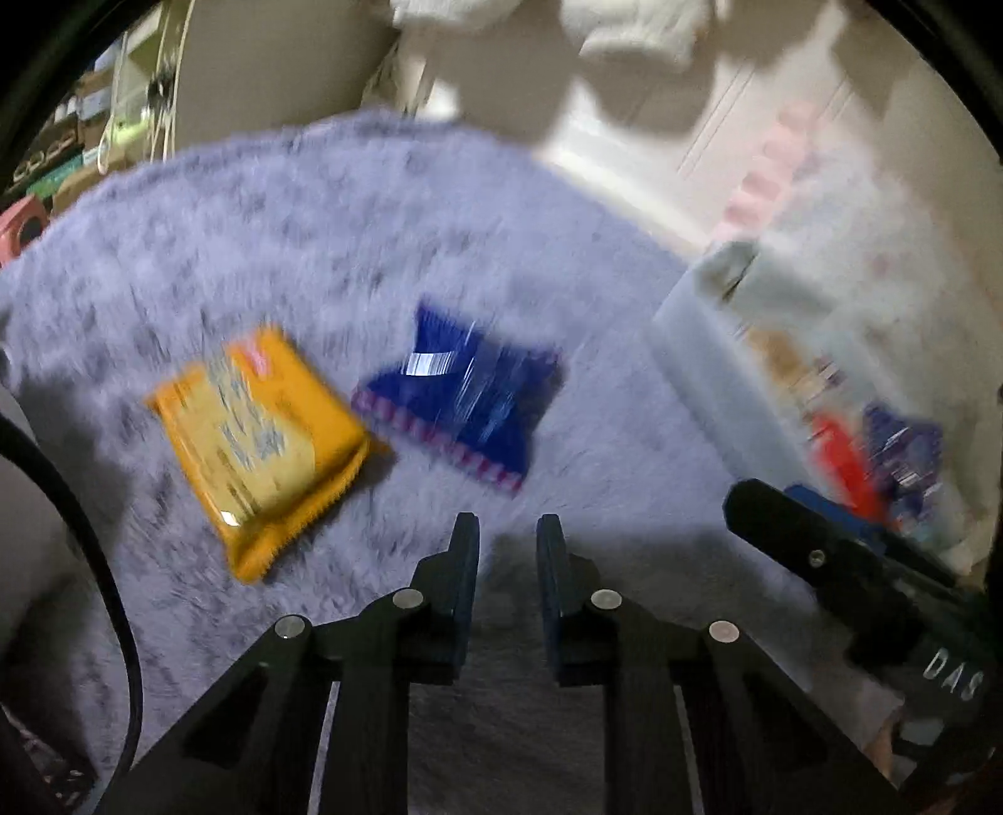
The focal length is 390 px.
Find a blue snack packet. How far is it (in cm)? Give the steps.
Location: (461, 401)
Opposite edges: (433, 452), (480, 330)
Apparent size = sqrt((480 - 433)**2 + (452 - 330)**2) = 131 px
True size ~ 5.8 cm
Distance = focal length * true size / apparent size = 390 * 5.8 / 131 = 17.3 cm
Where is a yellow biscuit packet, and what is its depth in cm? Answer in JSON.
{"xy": [263, 432], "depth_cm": 12.0}
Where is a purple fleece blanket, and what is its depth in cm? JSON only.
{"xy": [313, 219], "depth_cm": 21.9}
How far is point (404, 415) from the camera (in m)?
0.156
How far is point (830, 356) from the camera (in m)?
0.245
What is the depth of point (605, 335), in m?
0.250
